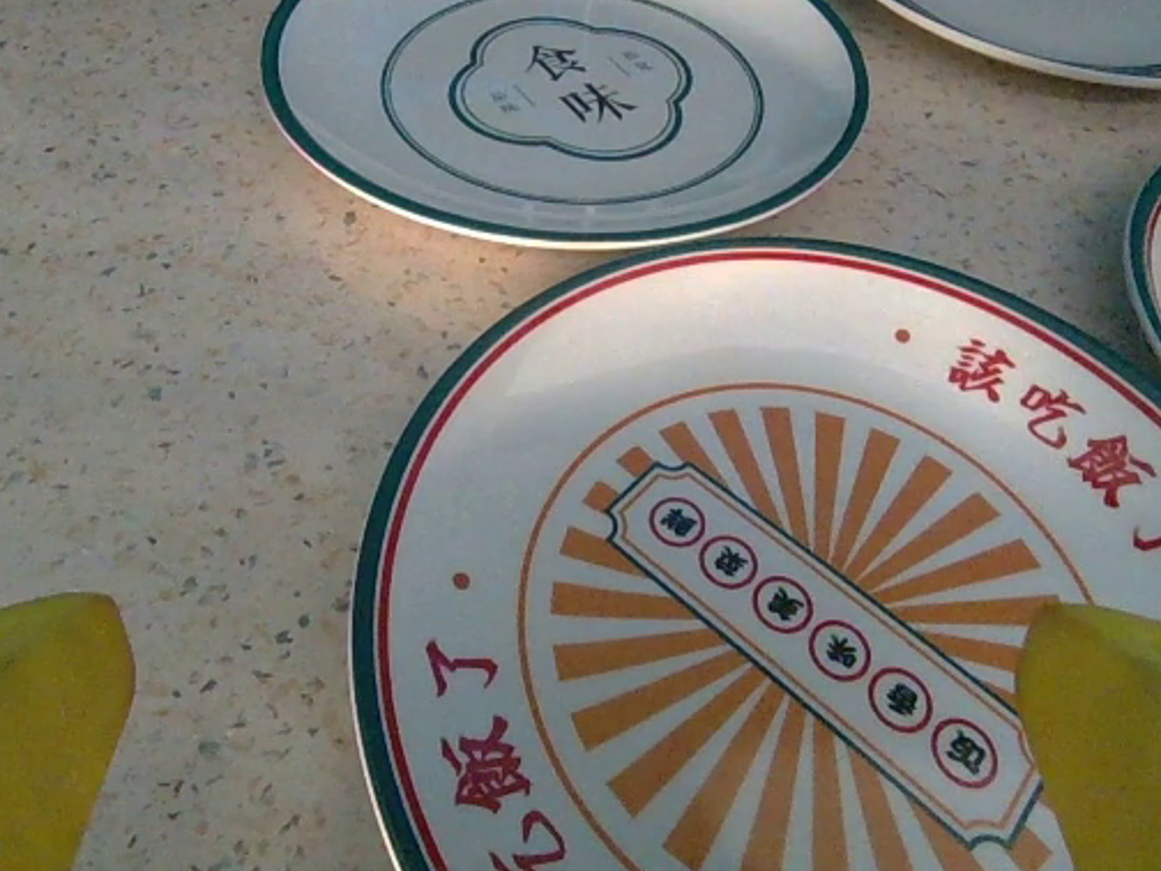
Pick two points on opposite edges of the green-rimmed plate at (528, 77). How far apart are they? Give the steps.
Actual size ≈ 17.4 cm
Opposite edges: (262, 62), (865, 92)
Apparent size = √((865 − 262)² + (92 − 62)²) = 604 px
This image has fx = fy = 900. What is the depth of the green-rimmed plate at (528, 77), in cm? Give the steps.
Distance from the camera = focal length × actual size ÷ apparent size = 900 × 17.4 ÷ 604 = 25.9 cm
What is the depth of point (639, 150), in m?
0.26
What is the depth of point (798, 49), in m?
0.29
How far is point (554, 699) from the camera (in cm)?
15.4
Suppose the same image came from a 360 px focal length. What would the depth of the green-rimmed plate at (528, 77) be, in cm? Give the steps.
Distance from the camera = focal length × actual size ÷ apparent size = 360 × 17.4 ÷ 604 = 10.4 cm
